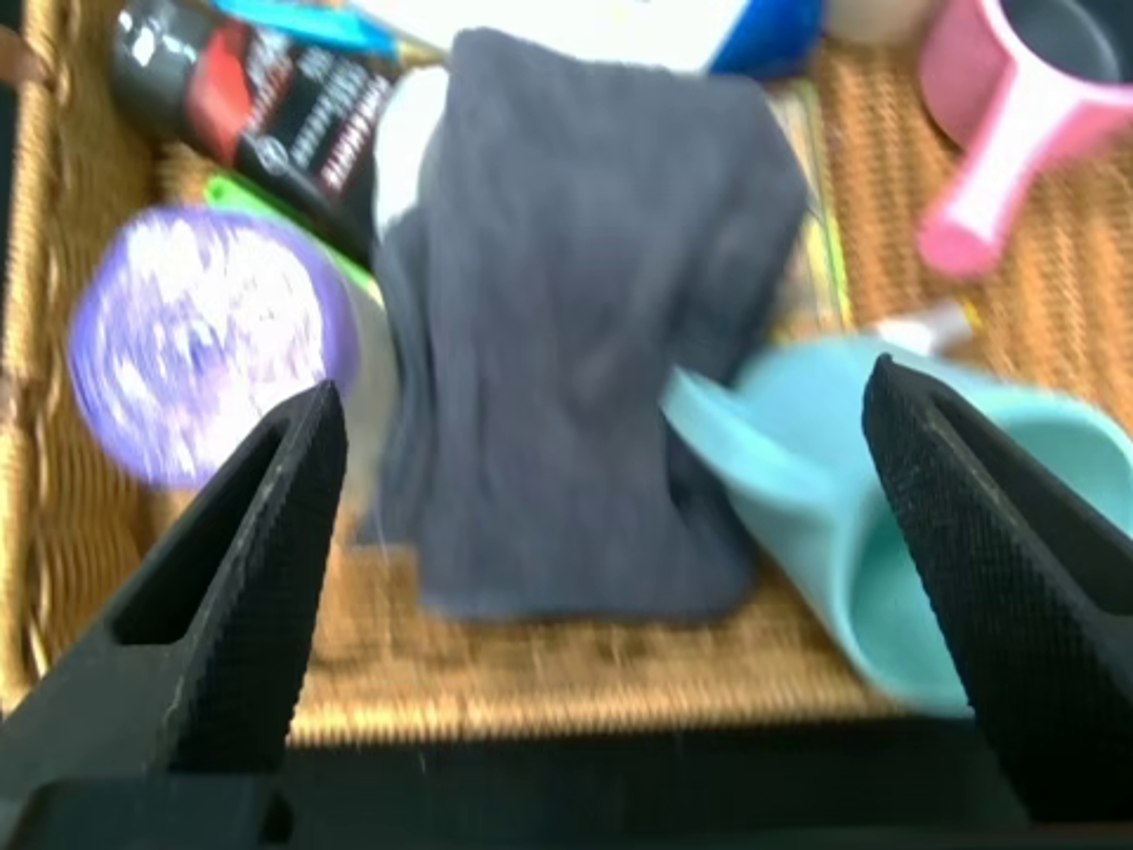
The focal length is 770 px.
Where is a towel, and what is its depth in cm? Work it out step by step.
Pixel: (570, 355)
Edge pixels: (527, 617), (609, 65)
Apparent size = √((609 - 527)² + (617 - 65)²) = 558 px
Real size ≈ 16.4 cm
Distance from the camera = focal length · real size / apparent size = 770 · 16.4 / 558 = 22.6 cm
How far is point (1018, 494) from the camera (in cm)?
9.4
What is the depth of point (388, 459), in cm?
20.8
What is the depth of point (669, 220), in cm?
20.5
